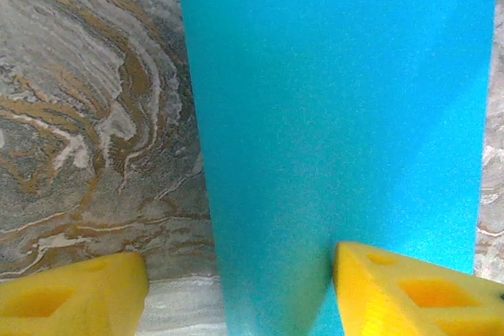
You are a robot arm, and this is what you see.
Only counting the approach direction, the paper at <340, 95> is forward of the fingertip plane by 2.0 cm.
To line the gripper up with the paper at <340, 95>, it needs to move 2.8 cm to the right.
